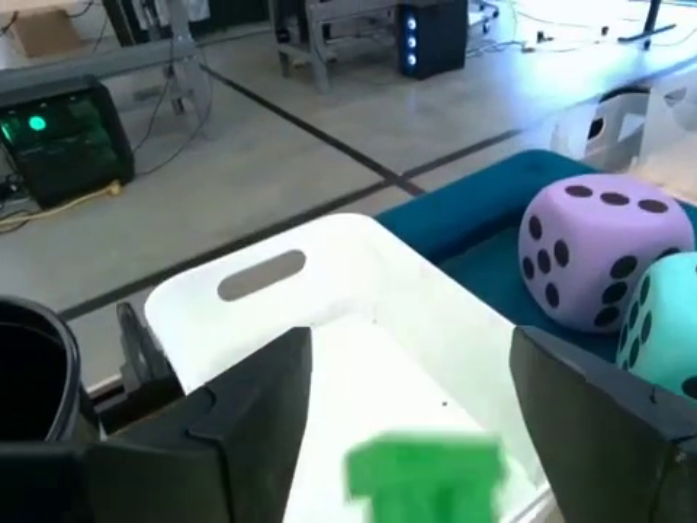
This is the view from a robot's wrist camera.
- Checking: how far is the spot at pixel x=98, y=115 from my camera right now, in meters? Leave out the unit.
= 2.42
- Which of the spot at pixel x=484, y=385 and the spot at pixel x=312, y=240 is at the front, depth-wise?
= spot at pixel x=484, y=385
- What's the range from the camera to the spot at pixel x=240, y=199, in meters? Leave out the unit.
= 2.32
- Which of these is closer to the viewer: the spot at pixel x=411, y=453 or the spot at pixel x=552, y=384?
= spot at pixel x=552, y=384
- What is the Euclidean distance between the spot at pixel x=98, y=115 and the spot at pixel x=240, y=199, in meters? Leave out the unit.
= 0.85
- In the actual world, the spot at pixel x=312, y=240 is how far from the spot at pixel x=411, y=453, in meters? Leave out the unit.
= 0.14
